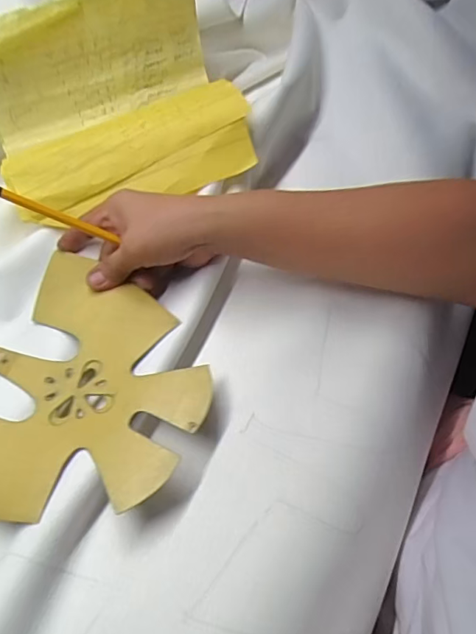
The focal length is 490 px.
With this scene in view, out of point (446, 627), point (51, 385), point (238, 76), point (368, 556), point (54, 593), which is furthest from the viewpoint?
point (238, 76)

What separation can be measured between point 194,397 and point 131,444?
0.054 meters

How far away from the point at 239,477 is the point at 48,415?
14.6cm

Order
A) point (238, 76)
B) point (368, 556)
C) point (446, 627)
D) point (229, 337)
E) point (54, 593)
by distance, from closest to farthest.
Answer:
point (446, 627)
point (54, 593)
point (368, 556)
point (229, 337)
point (238, 76)

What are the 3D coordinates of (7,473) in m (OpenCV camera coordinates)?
(-0.159, 0.108, 0.321)

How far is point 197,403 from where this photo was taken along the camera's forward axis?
0.336 m

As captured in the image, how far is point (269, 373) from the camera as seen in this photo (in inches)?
15.11

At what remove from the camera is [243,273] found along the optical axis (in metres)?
0.439

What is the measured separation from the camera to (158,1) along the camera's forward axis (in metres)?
0.467

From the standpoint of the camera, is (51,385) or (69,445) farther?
(51,385)

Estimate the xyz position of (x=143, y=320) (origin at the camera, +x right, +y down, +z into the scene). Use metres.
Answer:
(-0.075, 0.003, 0.385)

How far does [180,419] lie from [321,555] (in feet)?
0.418

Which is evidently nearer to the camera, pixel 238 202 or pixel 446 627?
pixel 446 627

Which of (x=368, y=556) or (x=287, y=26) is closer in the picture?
(x=368, y=556)

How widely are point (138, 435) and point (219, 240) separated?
0.521 ft

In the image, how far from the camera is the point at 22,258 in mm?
432

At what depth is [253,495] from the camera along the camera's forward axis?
0.325 m

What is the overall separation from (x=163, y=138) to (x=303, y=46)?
0.987ft

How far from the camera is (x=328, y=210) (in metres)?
0.372

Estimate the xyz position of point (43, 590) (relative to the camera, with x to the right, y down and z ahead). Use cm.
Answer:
(-12.1, 17.1, 28.5)

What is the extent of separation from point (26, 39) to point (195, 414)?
37.7cm

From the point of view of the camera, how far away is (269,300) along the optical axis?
422 mm

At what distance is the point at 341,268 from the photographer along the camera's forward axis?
0.389m
